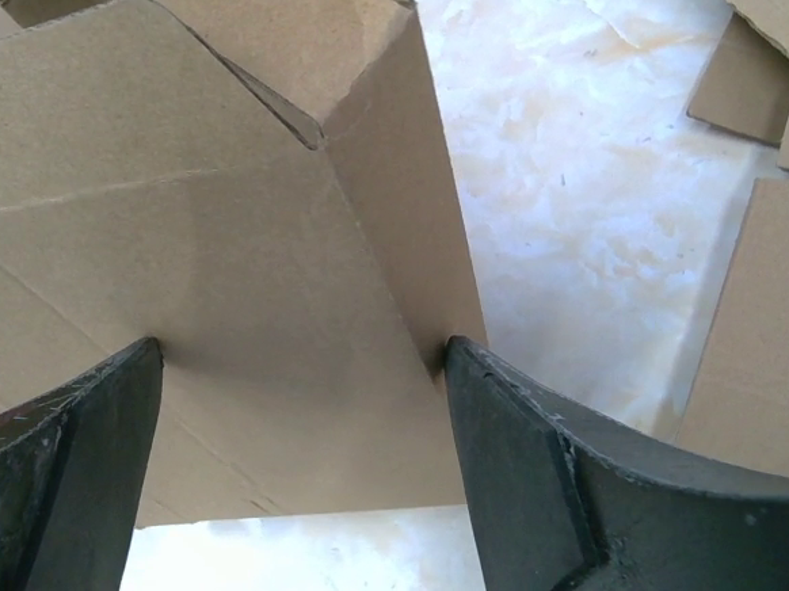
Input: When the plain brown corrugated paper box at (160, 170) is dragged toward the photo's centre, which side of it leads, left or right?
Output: right
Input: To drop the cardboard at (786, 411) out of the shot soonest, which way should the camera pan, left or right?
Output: left
